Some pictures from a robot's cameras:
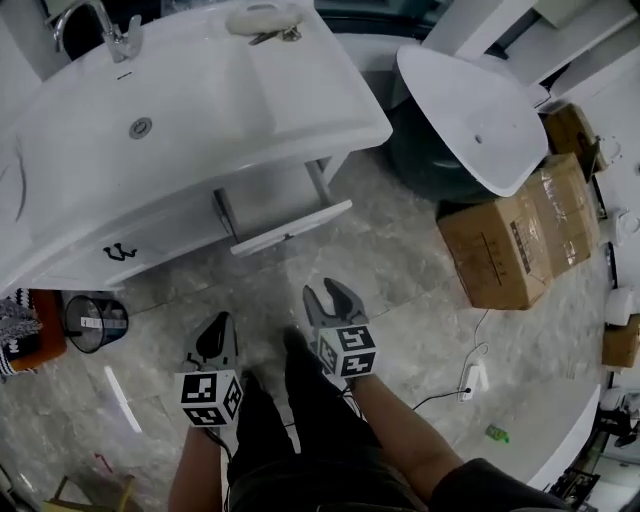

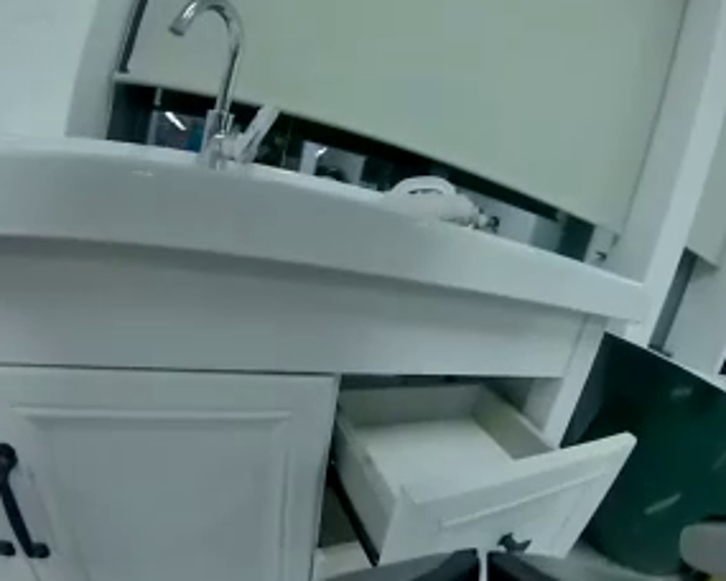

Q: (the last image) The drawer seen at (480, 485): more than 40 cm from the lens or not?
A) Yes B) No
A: B)
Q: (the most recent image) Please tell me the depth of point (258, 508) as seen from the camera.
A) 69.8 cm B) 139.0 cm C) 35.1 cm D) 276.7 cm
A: C)
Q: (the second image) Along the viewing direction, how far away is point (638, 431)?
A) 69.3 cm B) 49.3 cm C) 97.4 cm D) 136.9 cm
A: A)
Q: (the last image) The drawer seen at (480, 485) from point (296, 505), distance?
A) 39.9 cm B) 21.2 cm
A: B)
